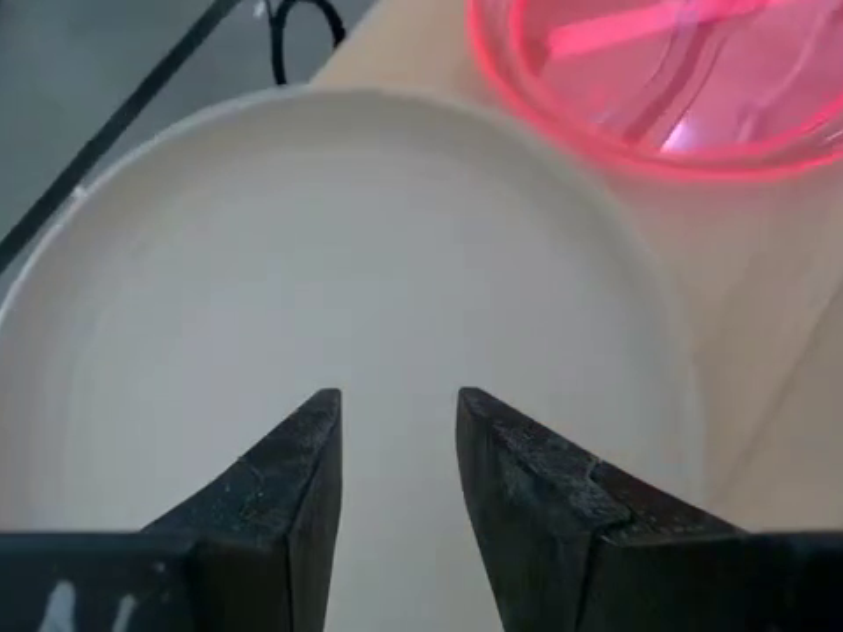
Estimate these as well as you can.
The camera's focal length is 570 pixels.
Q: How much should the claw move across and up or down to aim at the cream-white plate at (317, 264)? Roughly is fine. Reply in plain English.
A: 1 inch left and 0 inches up to line up with the cream-white plate at (317, 264).
